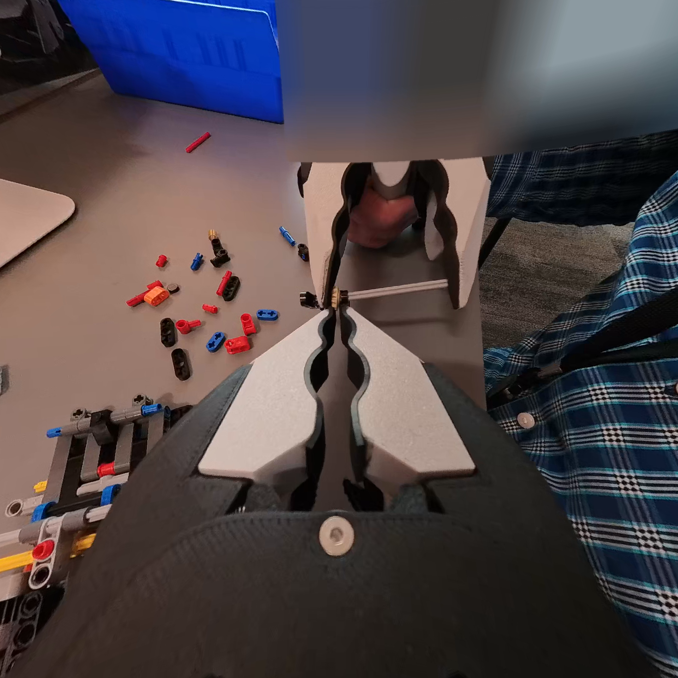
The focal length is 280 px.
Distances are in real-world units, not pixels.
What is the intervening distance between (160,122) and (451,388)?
495mm

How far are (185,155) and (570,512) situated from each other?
461mm

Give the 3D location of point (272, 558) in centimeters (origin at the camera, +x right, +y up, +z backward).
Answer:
(-1.1, -3.6, -4.6)

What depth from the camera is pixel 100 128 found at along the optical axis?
35.8 cm

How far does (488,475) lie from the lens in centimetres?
6.2

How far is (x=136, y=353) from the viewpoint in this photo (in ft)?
0.636

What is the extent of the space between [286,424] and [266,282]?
180 mm

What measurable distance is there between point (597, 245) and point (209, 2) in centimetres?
186.1

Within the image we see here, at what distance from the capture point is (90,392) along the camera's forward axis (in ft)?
0.584

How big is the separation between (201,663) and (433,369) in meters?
0.081

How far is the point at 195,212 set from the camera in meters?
0.278

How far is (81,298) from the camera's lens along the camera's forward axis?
217 mm

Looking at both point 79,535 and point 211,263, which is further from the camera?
point 211,263

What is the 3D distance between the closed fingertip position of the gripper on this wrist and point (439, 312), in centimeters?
10.8

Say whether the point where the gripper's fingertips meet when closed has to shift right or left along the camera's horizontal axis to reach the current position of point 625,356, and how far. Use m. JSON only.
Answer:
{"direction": "right", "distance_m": 0.154}

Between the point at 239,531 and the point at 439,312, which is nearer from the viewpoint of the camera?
the point at 239,531

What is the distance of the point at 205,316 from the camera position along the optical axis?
213 millimetres

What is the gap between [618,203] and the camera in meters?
0.266

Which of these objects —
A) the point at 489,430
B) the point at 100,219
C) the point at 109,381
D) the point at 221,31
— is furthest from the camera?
the point at 221,31

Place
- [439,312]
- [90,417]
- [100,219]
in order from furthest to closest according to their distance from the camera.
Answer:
[100,219] → [439,312] → [90,417]

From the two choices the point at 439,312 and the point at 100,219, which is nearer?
the point at 439,312

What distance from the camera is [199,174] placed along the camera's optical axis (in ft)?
1.032

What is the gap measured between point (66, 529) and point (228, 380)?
0.102m

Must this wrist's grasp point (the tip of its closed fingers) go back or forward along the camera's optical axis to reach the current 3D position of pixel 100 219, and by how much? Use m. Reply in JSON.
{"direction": "forward", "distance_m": 0.114}

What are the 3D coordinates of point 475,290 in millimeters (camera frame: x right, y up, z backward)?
(116, 41, -242)

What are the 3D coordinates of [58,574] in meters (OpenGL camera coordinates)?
(-0.108, -0.090, -0.109)

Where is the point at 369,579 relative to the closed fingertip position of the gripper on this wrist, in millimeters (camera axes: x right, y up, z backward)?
(5, -53, 107)
